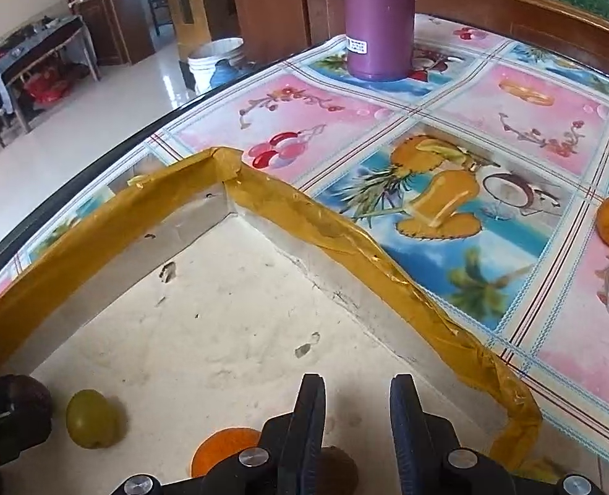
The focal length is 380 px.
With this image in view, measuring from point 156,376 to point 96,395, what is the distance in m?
0.030

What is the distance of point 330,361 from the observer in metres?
0.149

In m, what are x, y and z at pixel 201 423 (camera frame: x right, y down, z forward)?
(-0.044, 0.070, 0.140)

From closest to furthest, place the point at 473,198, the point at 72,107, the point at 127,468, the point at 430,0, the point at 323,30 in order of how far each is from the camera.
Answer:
the point at 127,468 → the point at 473,198 → the point at 430,0 → the point at 323,30 → the point at 72,107

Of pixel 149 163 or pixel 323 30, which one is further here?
pixel 323 30

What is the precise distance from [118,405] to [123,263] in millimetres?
71

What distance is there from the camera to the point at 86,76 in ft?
10.536

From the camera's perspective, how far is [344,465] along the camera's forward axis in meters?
0.119

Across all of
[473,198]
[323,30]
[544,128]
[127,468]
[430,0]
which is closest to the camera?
[127,468]

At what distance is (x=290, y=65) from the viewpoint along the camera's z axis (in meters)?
0.346

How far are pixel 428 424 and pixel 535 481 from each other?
0.031 metres

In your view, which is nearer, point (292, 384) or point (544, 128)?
point (292, 384)

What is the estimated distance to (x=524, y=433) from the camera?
86 mm

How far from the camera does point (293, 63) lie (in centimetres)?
34.8

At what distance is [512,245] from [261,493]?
0.562ft

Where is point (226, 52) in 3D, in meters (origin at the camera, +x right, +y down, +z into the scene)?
(-0.400, -0.953, 1.658)

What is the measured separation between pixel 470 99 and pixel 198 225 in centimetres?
24.1

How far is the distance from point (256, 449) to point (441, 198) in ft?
0.575

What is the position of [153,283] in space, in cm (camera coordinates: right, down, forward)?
(-8.0, 1.7, 18.9)

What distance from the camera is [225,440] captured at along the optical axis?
10.9 cm

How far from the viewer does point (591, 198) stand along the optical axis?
19.4cm

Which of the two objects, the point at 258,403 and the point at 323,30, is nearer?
the point at 258,403

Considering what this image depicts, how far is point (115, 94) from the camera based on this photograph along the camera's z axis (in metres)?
2.620
